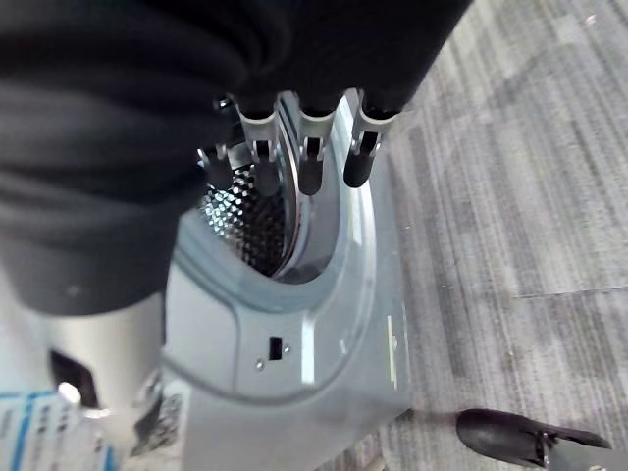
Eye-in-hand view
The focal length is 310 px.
Out of point column 298, row 302 and point column 497, row 122, the one further from the camera is point column 497, row 122.
Relative to the camera, point column 611, row 247 sits at a depth of 0.45m.
From where the picture was taken, point column 158, row 354 is about 0.09m away.
Of the pair point column 87, row 94 and point column 273, row 381, the one farther out is point column 273, row 381.
The distance of point column 158, row 354 from point column 611, row 247 is about 0.60m.
The estimated depth of point column 14, row 42 from the camera is 0.04m.
